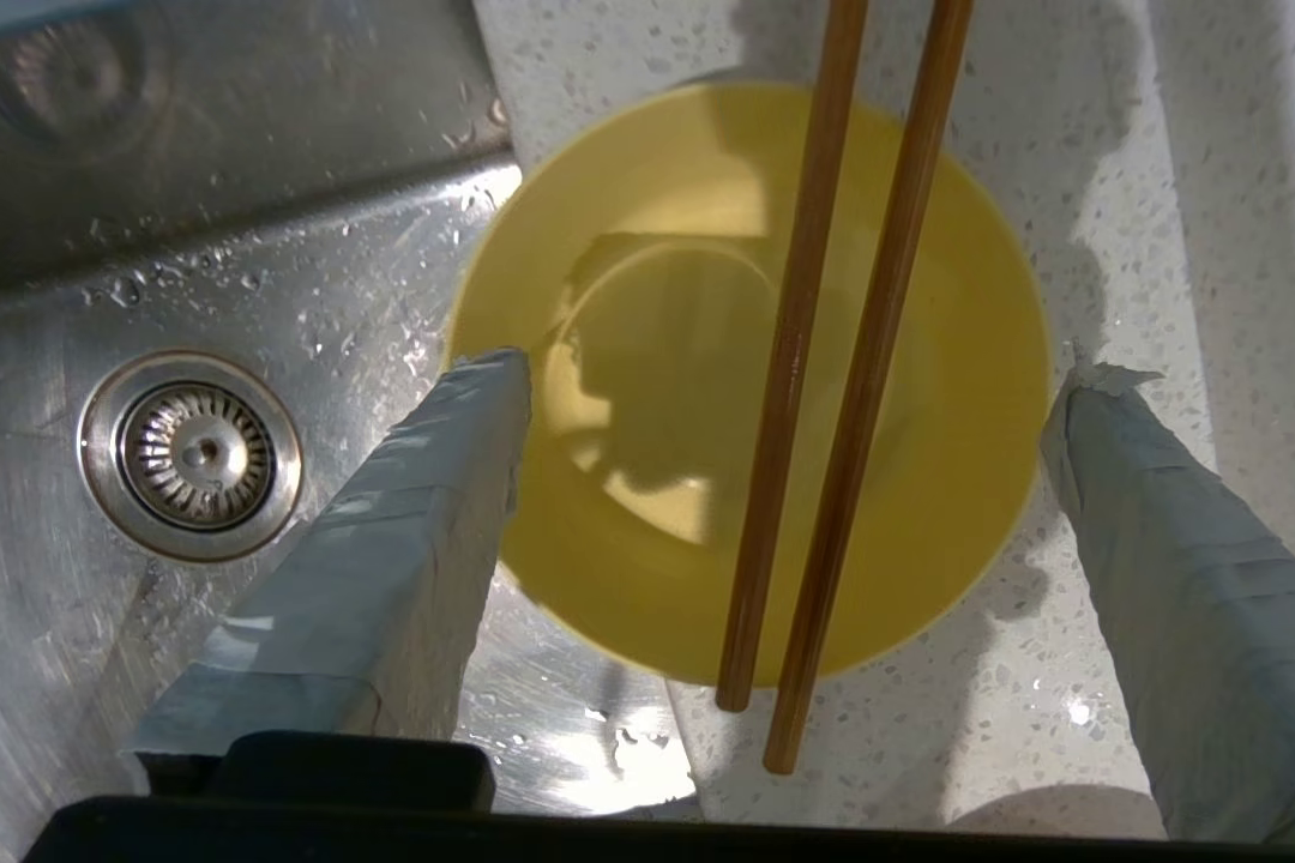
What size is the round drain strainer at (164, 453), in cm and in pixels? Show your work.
Physical size ≈ 12.1 cm
Opposite edges: (80, 446), (300, 466)
Apparent size = sqrt((300 - 80)^2 + (466 - 446)^2) = 221 px
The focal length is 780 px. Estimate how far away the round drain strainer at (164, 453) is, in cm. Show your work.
Depth = focal length * physical size / apparent size = 780 * 12.1 / 221 = 42.7 cm
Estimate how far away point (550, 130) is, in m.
0.203
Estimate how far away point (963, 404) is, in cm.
19.2
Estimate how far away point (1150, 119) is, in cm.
20.2
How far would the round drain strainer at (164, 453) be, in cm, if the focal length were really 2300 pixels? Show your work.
Depth = focal length * physical size / apparent size = 2300 * 12.1 / 221 = 125.9 cm
